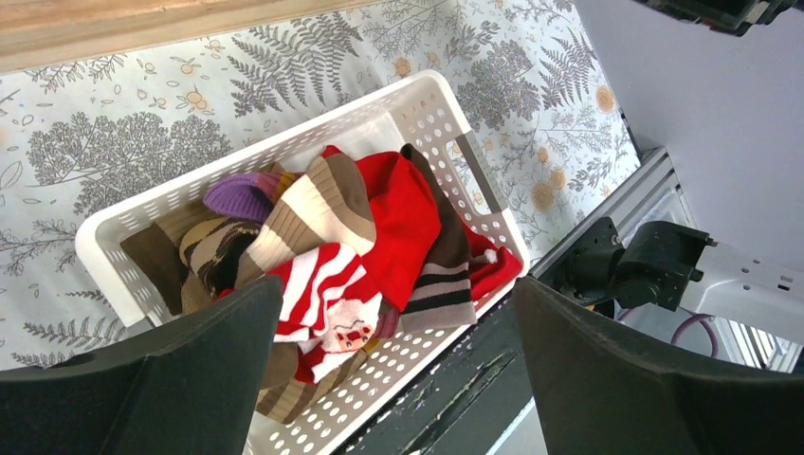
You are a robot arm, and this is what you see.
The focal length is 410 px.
The floral cloth at (x=116, y=120): still ahead of the fingertips after they advance 300 mm in the direction they face? Write 1 for yes and 0 for no.
Answer:
0
quick check: the floral cloth at (x=116, y=120) left or right of the tool tip
Answer:
Left.
Could you estimate how far the basket at (x=411, y=113) is from the camera?
Answer:
About 396 mm.
